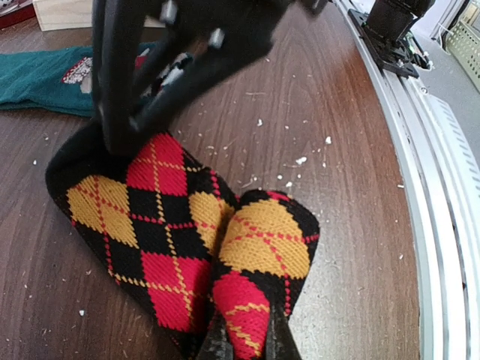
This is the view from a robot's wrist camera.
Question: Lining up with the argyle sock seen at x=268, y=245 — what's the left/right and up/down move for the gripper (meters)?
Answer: right 0.007 m, then up 0.029 m

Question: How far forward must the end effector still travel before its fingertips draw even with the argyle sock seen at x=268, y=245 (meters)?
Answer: 0.011 m

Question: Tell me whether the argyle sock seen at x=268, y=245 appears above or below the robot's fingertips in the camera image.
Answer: above

